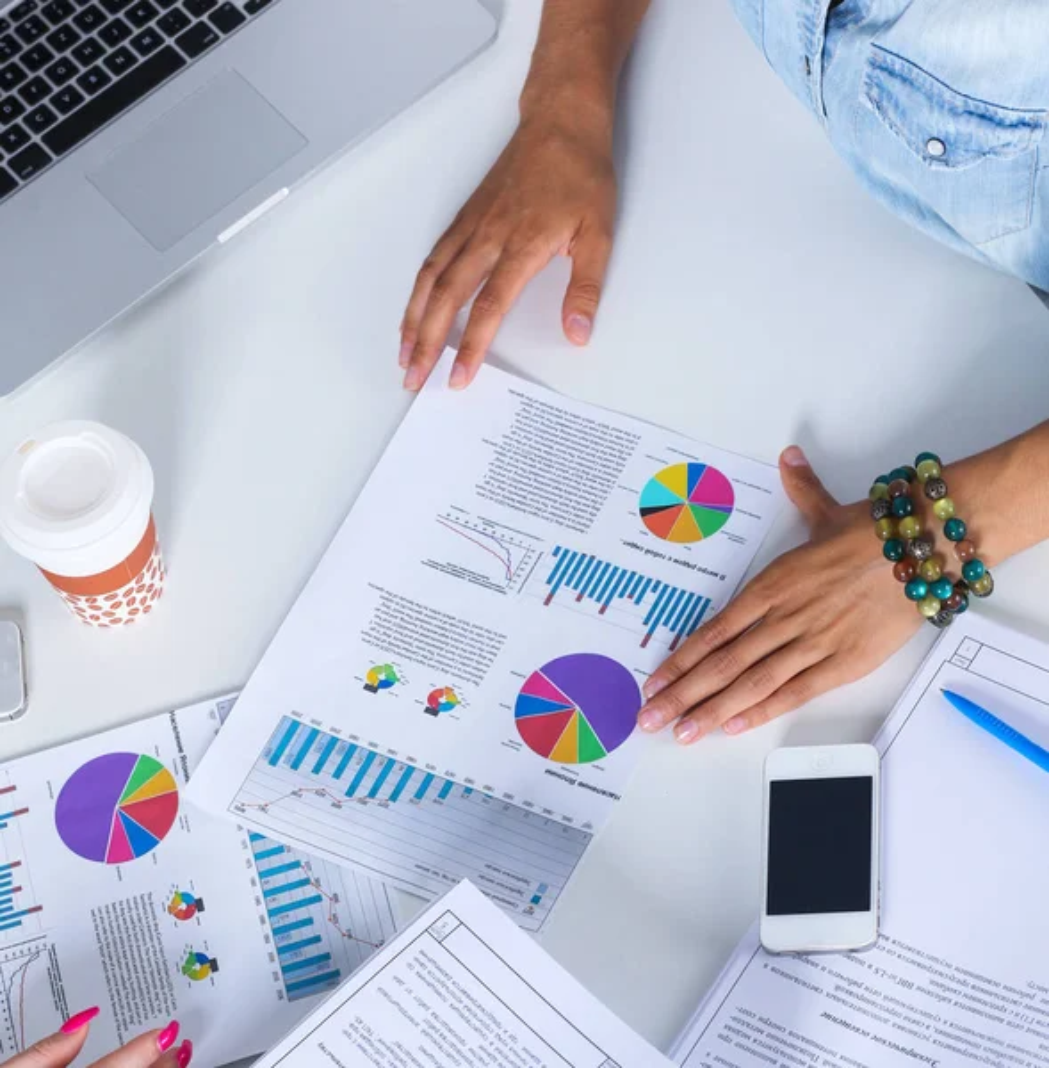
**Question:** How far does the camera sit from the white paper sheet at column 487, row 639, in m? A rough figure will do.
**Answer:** 1.17m

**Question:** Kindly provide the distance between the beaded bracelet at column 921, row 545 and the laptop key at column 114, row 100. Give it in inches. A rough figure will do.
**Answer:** 22in

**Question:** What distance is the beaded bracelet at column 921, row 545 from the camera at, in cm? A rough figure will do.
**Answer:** 116cm

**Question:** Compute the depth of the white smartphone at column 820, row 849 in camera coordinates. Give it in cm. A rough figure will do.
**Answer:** 110cm

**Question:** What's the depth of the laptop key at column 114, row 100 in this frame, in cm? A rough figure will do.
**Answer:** 130cm

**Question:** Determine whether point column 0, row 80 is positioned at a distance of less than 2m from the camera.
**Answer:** yes

